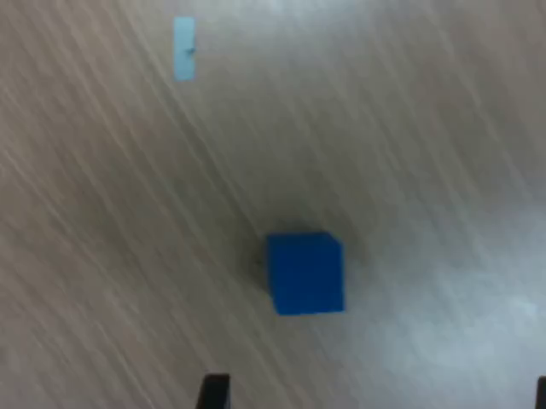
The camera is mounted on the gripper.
1. depth of the spot at (34, 40)
In millimeters, please. Roughly is fine.
192 mm
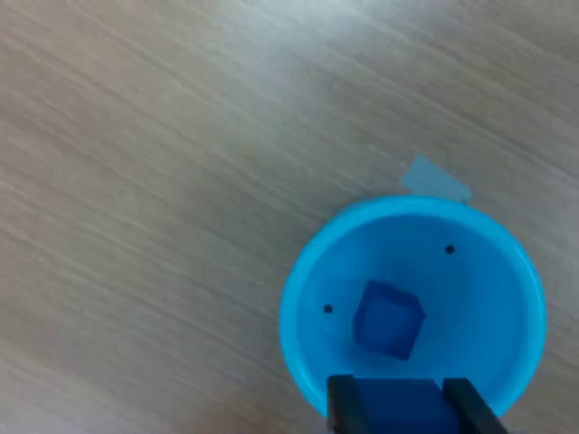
2. depth of the spot at (99, 193)
In millimeters, please. Roughly is fine.
284 mm
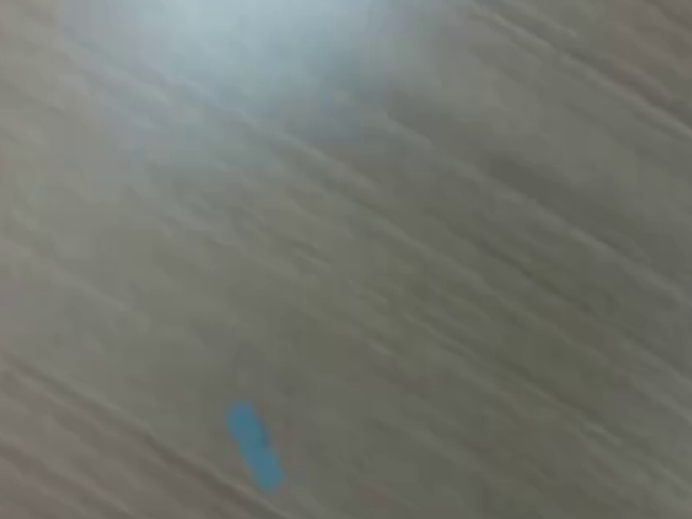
3. depth of the spot at (667, 415)
In millimeters, please. Roughly is fine.
271 mm
